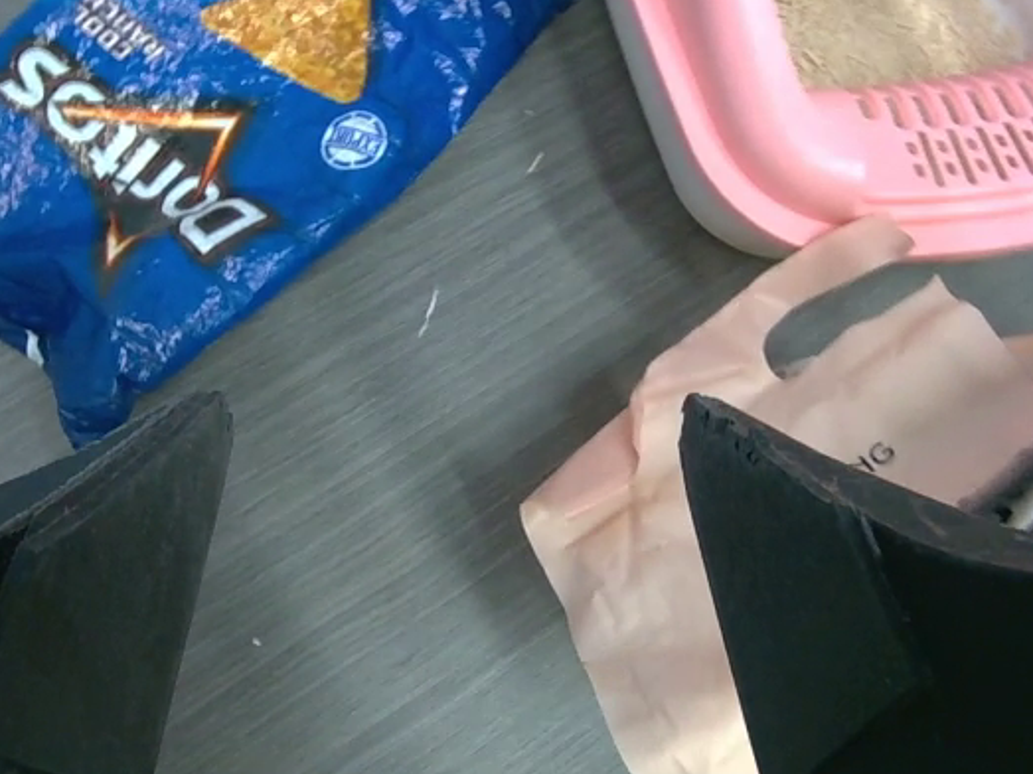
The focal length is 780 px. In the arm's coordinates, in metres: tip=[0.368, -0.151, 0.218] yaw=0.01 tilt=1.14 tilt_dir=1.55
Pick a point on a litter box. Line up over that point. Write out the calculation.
Litter box: at (980, 156)
Spot straight below the gripper: (425, 476)
Error right in the picture ≈ 0.209 m
Error up in the picture ≈ 0.114 m
Picture right, in the arm's axes = (cos(yaw), sin(yaw)) = (cos(0.01), sin(0.01)) = (1.000, 0.010)
Picture up, in the arm's axes = (-sin(yaw), cos(yaw)) = (-0.010, 1.000)
Move = error right × picture right + error up × picture up = 0.209 × (1.000, 0.010) + 0.114 × (-0.010, 1.000) = (0.208, 0.116) m
New position = tip + move = (0.368, -0.151) + (0.208, 0.116) = (0.576, -0.035) m
Distance to move = √(0.208² + 0.116²) = 0.238 m
Lined up before the move (within 0.02 m)? 0.238 ≥ 0.02, so no
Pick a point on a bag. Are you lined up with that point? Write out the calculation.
Bag: at (919, 397)
Spot straight below the gripper: (425, 476)
Error right in the picture ≈ 0.145 m
Error up in the picture ≈ 0.016 m
Picture right, in the arm's axes = (cos(yaw), sin(yaw)) = (cos(0.01), sin(0.01)) = (1.000, 0.010)
Picture up, in the arm's axes = (-sin(yaw), cos(yaw)) = (-0.010, 1.000)
Move = error right × picture right + error up × picture up = 0.145 × (1.000, 0.010) + 0.016 × (-0.010, 1.000) = (0.145, 0.017) m
New position = tip + move = (0.368, -0.151) + (0.145, 0.017) = (0.513, -0.134) m
Distance to move = √(0.145² + 0.017²) = 0.146 m
Lined up (within 0.02 m)? 0.146 ≥ 0.02, so no
